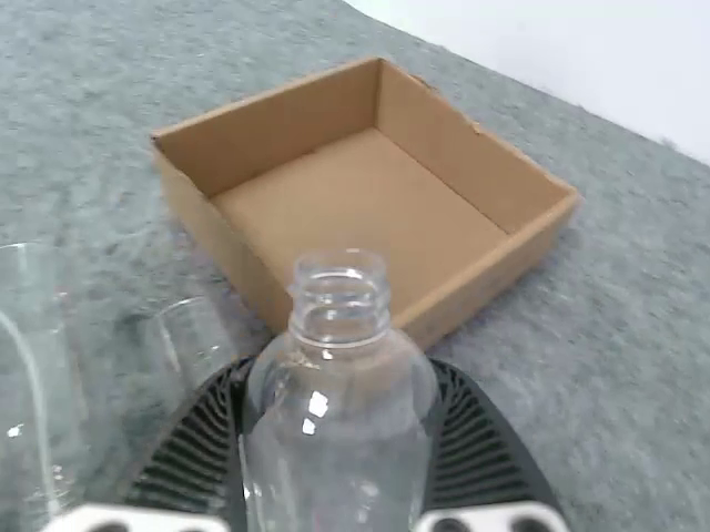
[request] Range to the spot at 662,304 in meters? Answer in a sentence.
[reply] The distance from the camera to the spot at 662,304 is 0.278m.
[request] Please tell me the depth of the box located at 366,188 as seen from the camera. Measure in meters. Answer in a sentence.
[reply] Seen from the camera, the box located at 366,188 lies at a depth of 0.303m.
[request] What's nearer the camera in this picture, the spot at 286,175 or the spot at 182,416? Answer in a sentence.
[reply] Comparing the spot at 286,175 and the spot at 182,416, the smaller distance from the camera belongs to the spot at 182,416.
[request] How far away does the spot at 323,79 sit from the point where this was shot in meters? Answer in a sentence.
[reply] Along the camera's viewing axis, the spot at 323,79 is 0.289m out.
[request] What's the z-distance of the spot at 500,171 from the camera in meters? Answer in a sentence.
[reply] Looking through the camera, the spot at 500,171 is about 0.276m away.
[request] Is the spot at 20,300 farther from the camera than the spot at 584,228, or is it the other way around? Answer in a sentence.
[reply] Comparing the spot at 20,300 with the spot at 584,228, the object at greater depth is the spot at 584,228.
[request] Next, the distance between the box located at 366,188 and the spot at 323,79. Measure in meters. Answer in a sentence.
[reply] The spot at 323,79 lies at a distance from the box located at 366,188 of about 0.067m.
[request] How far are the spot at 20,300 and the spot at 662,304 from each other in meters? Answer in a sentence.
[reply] The actual distance between the spot at 20,300 and the spot at 662,304 is close to 0.329m.
